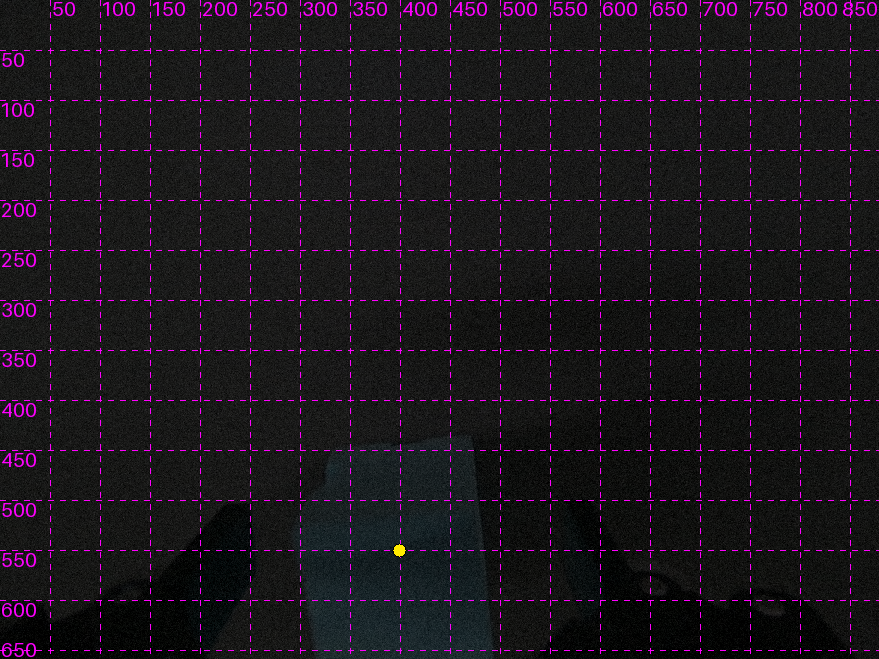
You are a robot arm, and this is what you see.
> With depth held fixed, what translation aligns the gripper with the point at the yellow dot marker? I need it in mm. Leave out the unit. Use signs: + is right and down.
-3, 1
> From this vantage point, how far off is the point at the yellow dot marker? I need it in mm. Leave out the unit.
157
